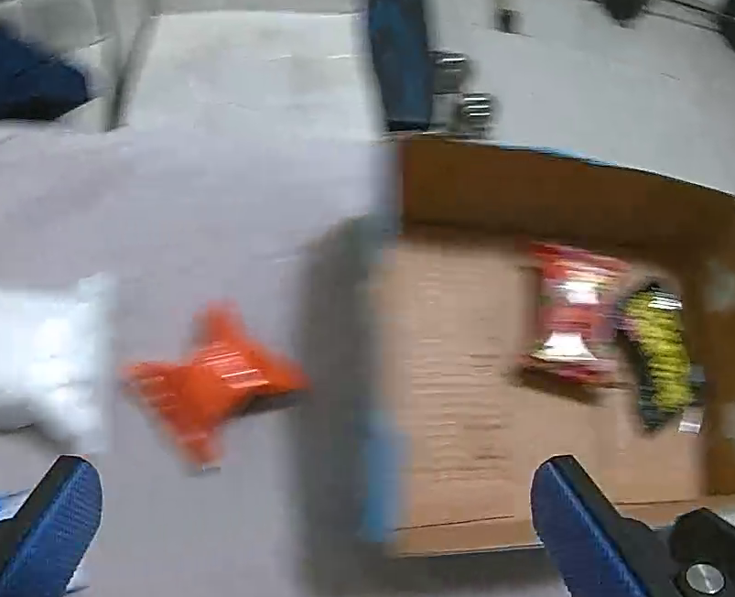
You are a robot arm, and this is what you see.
Need to know the nearer one: the red snack bag at pixel x=571, y=310 or the orange bag at pixel x=214, y=379. The orange bag, I think.
the depth at the yellow-black bag at pixel x=663, y=356? In centimeters, please. That's 40.2 cm.
Let me know the depth of the open cardboard box at pixel x=478, y=441. In centimeters, please. That's 36.5 cm.
Find the distance between the yellow-black bag at pixel x=663, y=356 and the white packet at pixel x=40, y=361. In centimeters, please. Looks like 44.8 cm.
the depth at the white packet at pixel x=40, y=361? In centimeters, please. 29.0 cm from the camera.
Report the depth value at the point at x=432, y=465. In centimeters, please. Looks like 35.2 cm.
